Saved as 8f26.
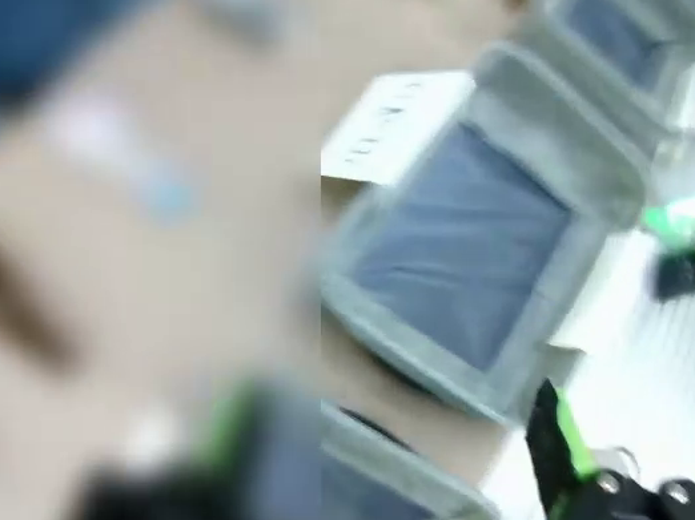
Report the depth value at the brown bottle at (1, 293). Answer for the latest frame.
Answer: Roughly 37.4 cm from the viewpoint.
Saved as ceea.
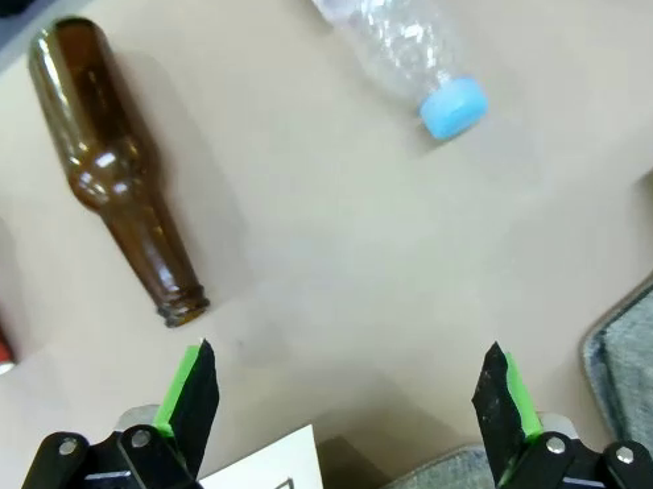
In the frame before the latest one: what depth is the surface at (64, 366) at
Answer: I'd estimate 37.1 cm.
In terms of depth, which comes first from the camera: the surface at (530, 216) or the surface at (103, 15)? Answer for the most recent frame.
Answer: Pretty sure it's the surface at (530, 216).
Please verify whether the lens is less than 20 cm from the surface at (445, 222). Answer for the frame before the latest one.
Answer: Nope
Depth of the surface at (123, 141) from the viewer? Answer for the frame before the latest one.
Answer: Depth: 42.7 cm.
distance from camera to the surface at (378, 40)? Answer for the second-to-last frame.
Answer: About 49.3 cm from the camera.
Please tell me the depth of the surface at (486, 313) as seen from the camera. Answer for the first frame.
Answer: Maybe 43.7 cm.
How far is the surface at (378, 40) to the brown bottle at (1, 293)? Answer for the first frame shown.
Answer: approx 46.5 cm
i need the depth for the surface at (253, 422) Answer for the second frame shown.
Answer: 24.8 cm or so.
